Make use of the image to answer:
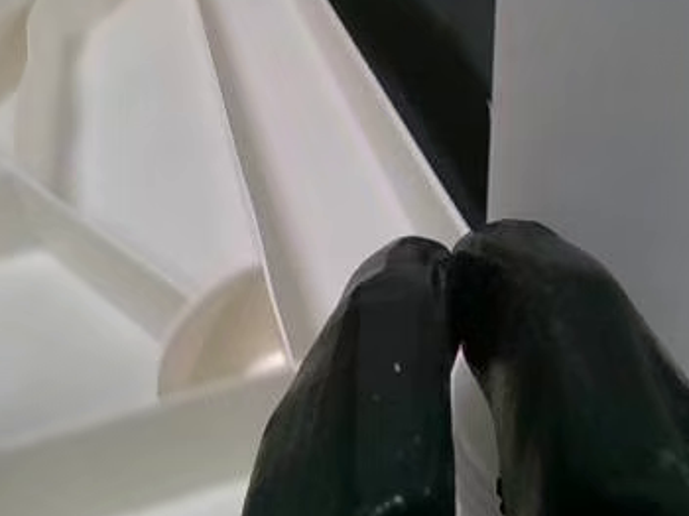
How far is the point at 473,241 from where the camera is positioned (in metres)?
0.091

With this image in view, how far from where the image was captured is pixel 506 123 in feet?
0.327

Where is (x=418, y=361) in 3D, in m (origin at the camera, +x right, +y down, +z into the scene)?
(0.006, 0.009, 0.070)

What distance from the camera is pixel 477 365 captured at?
0.294 ft

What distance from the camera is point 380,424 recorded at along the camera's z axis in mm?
64

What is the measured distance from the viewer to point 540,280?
0.077 m

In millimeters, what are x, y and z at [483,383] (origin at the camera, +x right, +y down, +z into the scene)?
(15, 13, 87)

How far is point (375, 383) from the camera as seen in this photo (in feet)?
0.221

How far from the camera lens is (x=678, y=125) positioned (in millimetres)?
91

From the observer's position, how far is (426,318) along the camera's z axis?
0.076 m

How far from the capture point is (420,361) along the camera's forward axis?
70 mm

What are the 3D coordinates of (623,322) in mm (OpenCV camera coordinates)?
(24, 6, 70)
